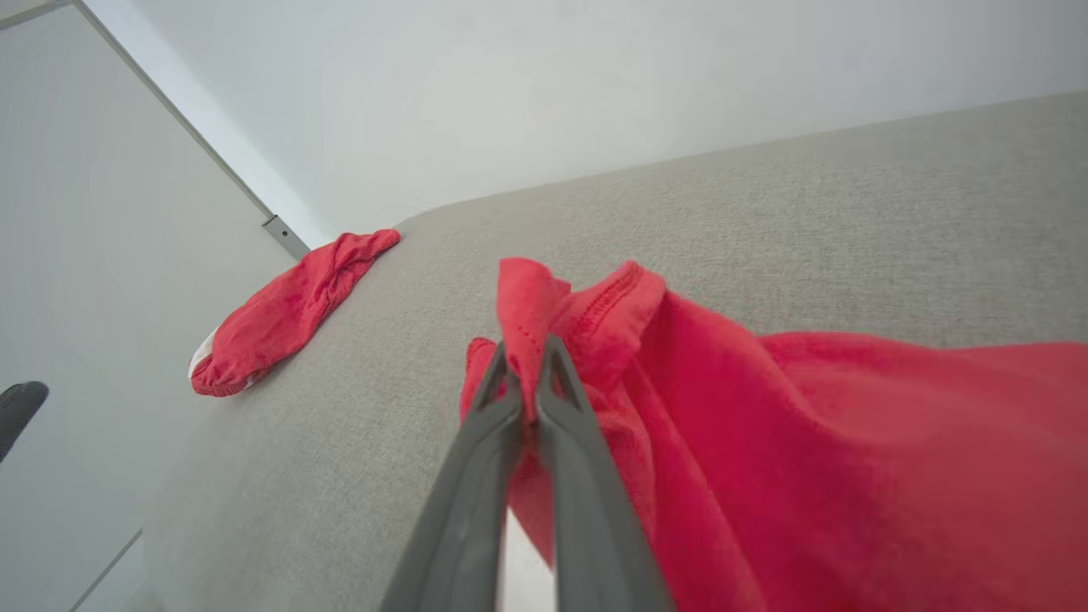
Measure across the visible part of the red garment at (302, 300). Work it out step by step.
Actual size ≈ 25.6 cm
Opposite edges: (193, 387), (393, 229)
Size in the image = √((393 - 193)² + (387 - 229)²) = 255 px
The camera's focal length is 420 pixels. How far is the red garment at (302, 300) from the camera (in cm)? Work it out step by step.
Distance from the camera = focal length × actual size / size in the image = 420 × 25.6 / 255 = 42.2 cm
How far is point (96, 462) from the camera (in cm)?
75.8
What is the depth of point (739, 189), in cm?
28.0
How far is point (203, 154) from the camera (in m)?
0.907
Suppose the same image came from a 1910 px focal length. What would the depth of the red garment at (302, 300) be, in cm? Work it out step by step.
Distance from the camera = focal length × actual size / size in the image = 1910 × 25.6 / 255 = 191.7 cm
